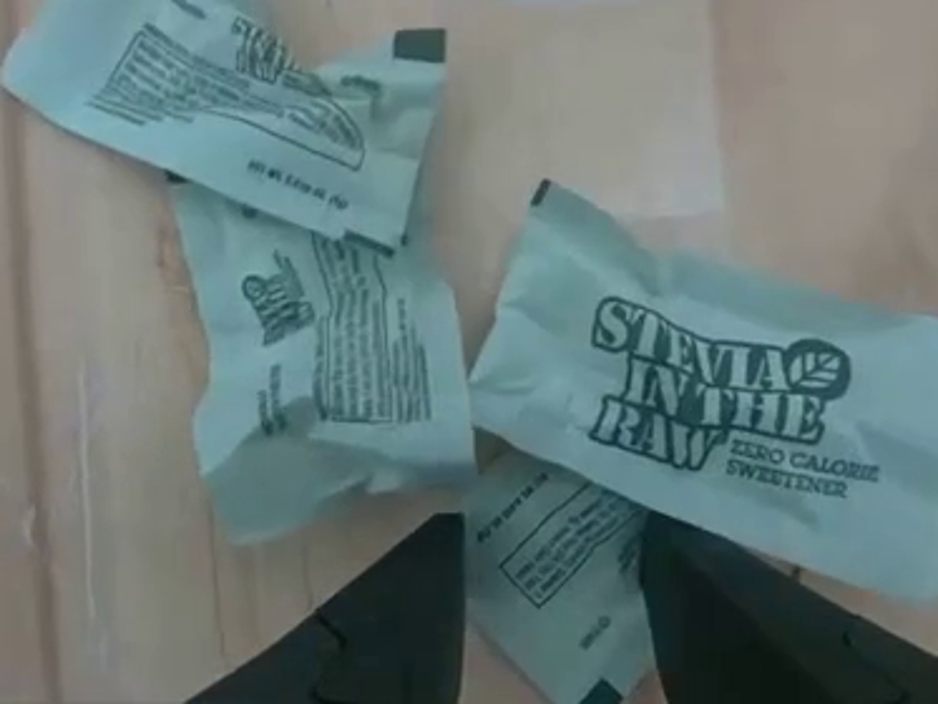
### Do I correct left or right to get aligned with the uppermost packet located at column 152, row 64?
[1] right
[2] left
[2]

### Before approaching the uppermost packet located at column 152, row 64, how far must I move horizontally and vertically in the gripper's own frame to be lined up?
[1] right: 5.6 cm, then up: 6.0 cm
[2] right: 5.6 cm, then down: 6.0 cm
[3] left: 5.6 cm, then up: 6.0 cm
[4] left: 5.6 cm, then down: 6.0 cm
[3]

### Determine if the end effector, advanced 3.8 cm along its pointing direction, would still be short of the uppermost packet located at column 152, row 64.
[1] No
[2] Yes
[1]

